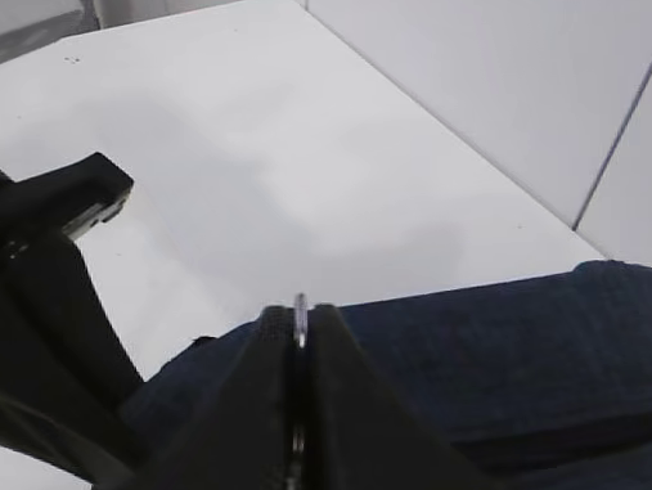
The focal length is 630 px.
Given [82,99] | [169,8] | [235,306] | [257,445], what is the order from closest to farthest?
1. [257,445]
2. [235,306]
3. [82,99]
4. [169,8]

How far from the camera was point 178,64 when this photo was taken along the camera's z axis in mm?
663

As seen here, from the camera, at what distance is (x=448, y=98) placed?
58.1 cm

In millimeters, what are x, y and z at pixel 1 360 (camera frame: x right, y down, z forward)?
(-94, 33, 183)

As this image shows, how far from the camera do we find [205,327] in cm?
43.8

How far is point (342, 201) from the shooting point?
530mm

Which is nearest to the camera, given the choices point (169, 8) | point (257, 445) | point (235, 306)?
point (257, 445)

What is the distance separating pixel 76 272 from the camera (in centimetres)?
20.8

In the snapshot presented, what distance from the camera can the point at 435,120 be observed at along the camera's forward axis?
60.9cm

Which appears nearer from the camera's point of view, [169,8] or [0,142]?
[0,142]

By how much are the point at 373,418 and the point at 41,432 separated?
0.514 ft

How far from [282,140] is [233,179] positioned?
0.226ft

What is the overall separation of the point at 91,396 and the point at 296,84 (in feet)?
1.638

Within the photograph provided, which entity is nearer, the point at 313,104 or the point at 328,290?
the point at 328,290

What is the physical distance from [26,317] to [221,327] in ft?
0.817

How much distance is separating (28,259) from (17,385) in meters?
0.040

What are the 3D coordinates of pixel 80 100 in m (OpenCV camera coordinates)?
(-0.244, -0.143, 0.615)

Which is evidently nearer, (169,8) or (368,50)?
(368,50)

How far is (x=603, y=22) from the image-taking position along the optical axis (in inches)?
16.72

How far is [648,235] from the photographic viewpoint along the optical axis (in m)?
0.467

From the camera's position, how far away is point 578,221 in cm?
51.7

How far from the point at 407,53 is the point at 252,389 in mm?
560

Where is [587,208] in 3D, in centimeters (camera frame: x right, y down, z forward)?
(20.4, -2.9, 50.4)
